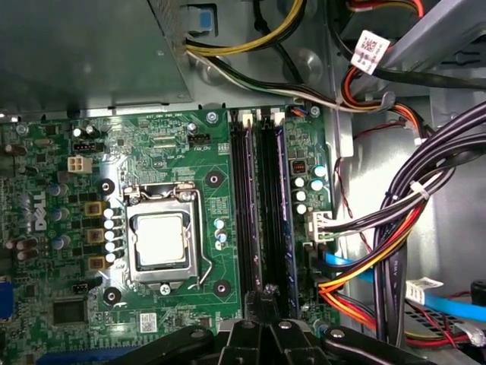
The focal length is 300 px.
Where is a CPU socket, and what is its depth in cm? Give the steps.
Position in the image: (164, 214)
Edge pixels: (162, 184), (169, 284)
Size in the image = √((169 − 162)² + (284 − 184)²) = 100 px
Physical size ≈ 6.8 cm
Depth = focal length × physical size ÷ size in the image = 300 × 6.8 ÷ 100 = 20.4 cm
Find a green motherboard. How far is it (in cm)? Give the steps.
Position in the image: (85, 182)
Edge pixels: (115, 116), (123, 348)
Size in the image = √((123 − 115)² + (348 − 116)²) = 232 px
Physical size ≈ 16.1 cm
Depth = focal length × physical size ÷ size in the image = 300 × 16.1 ÷ 232 = 20.8 cm
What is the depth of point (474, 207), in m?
0.233
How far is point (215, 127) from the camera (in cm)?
21.2
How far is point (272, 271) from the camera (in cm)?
20.2
